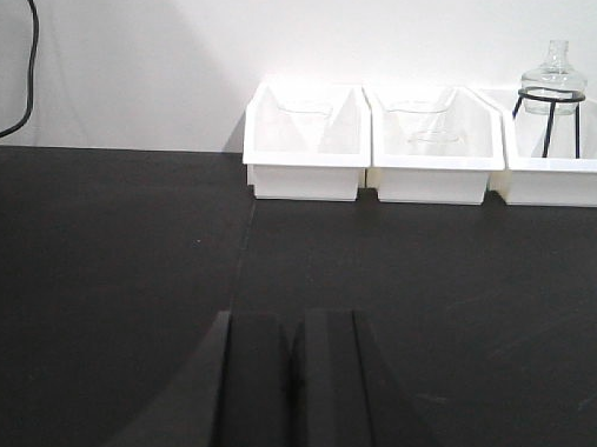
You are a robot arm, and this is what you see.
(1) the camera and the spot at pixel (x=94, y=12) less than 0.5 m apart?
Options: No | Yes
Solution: No
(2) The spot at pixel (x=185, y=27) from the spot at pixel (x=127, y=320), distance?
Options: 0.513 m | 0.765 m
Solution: 0.513 m
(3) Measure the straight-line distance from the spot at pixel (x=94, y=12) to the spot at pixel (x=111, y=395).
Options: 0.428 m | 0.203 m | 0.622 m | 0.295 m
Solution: 0.622 m
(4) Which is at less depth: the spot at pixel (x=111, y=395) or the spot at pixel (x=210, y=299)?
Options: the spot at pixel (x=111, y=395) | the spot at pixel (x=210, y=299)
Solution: the spot at pixel (x=111, y=395)
